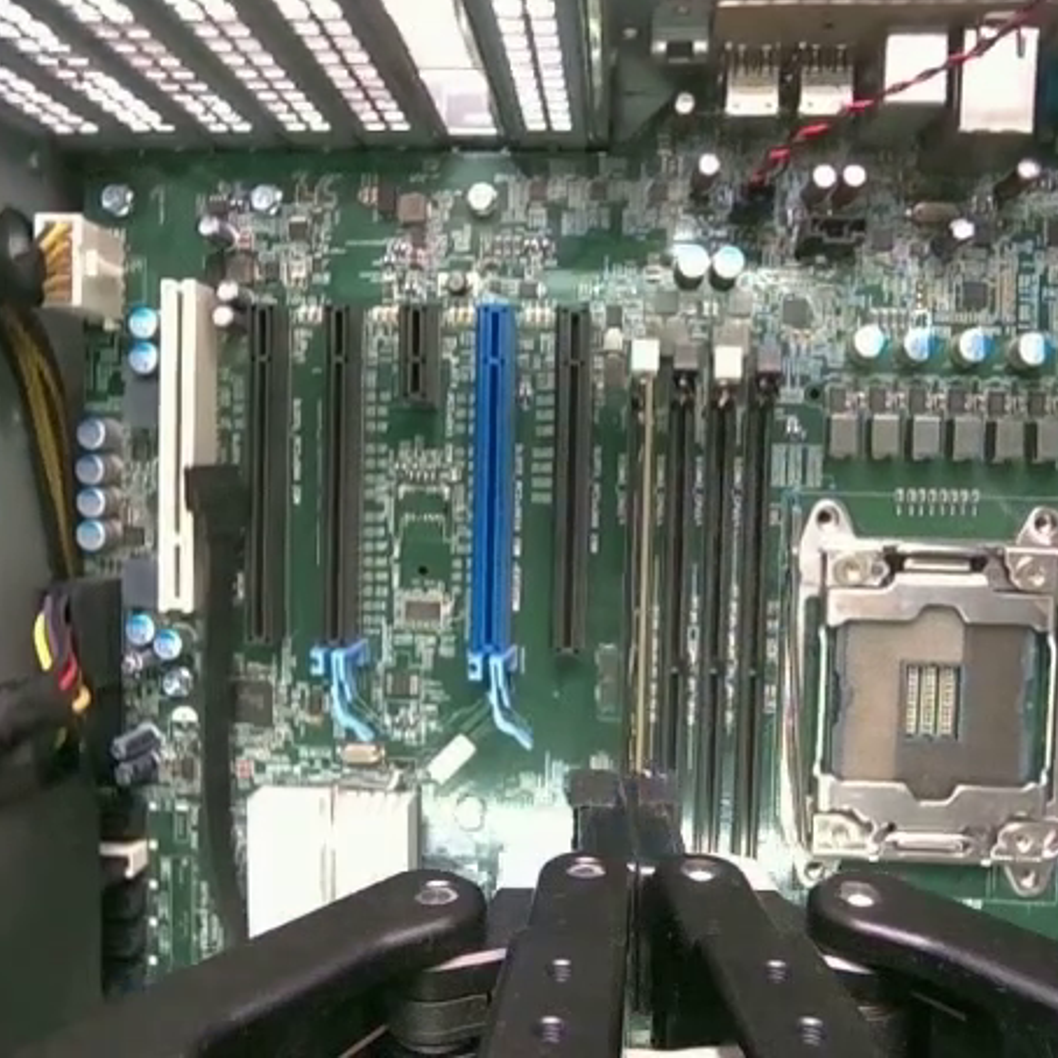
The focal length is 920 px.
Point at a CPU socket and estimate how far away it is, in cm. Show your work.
Location: (940, 660)
Edges: (933, 861), (940, 542)
Size in pixels = sqrt((940 - 933)^2 + (861 - 542)^2) = 319 px
True size ≈ 8.3 cm
Depth = focal length * true size / size in pixels = 920 * 8.3 / 319 = 23.9 cm
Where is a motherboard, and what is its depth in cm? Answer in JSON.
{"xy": [646, 457], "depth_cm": 21.4}
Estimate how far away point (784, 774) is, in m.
0.24
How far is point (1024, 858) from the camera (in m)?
0.23
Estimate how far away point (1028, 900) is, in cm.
23.9
